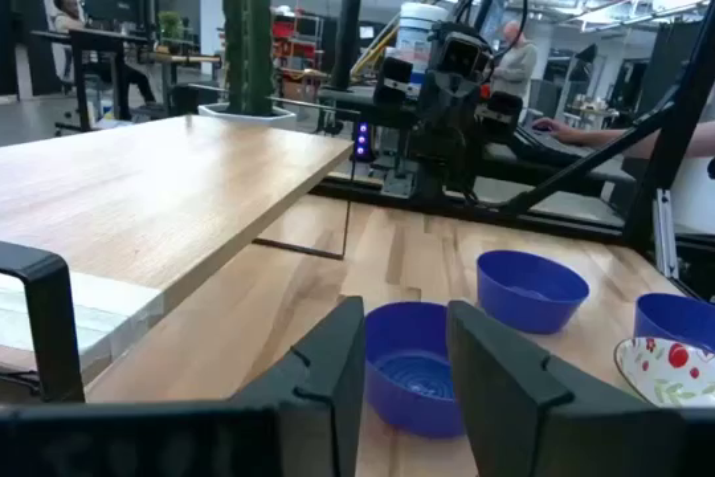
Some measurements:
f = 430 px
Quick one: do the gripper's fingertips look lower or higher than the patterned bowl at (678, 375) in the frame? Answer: Higher.
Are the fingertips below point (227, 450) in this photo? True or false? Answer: False.
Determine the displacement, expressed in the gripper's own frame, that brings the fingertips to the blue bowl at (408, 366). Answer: Right: 2.0 cm, then down: 16.3 cm, then forward: 20.4 cm.
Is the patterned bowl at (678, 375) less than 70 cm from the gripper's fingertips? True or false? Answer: True.
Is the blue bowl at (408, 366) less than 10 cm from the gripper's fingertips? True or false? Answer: False.
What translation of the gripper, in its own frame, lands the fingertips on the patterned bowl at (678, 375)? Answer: Right: 22.7 cm, then down: 15.3 cm, then forward: 17.9 cm.
